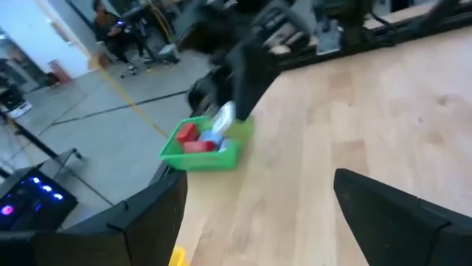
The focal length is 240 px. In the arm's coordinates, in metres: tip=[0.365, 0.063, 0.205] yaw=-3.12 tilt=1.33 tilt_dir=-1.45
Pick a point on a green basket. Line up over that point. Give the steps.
Green basket: pixel (215, 159)
Going straight down, the gripper lands: below the image
Gap right in the image ≈ -0.120 m
Gap up in the image ≈ 0.242 m
Image right, in the arm's axes = (cos(yaw), sin(yaw)) = (cos(-3.12), sin(-3.12)) = (-1.000, -0.022)
Image up, in the arm's axes = (-sin(yaw), cos(yaw)) = (0.022, -1.000)
Move = gap right × image right + gap up × image up = -0.120 × (-1.000, -0.022) + 0.242 × (0.022, -1.000) = (0.125, -0.239) m
Goal = tip + move = (0.365, 0.063) + (0.125, -0.239) = (0.490, -0.176) m
Distance to move = √(0.125² + (-0.239)²) = 0.270 m
Lined up already (within 0.02 m)? 0.270 ≥ 0.02, so no
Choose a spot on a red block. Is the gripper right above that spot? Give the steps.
Red block: pixel (194, 147)
Going straight down, the gripper lands: below the image
Gap right in the image ≈ -0.162 m
Gap up in the image ≈ 0.282 m
Image right, in the arm's axes = (cos(yaw), sin(yaw)) = (cos(-3.12), sin(-3.12)) = (-1.000, -0.022)
Image up, in the arm's axes = (-sin(yaw), cos(yaw)) = (0.022, -1.000)
Move = gap right × image right + gap up × image up = -0.162 × (-1.000, -0.022) + 0.282 × (0.022, -1.000) = (0.168, -0.278) m
Goal = tip + move = (0.365, 0.063) + (0.168, -0.278) = (0.533, -0.215) m
Distance to move = √(0.168² + (-0.278)²) = 0.325 m
Lined up (within 0.02 m)? 0.325 ≥ 0.02, so no
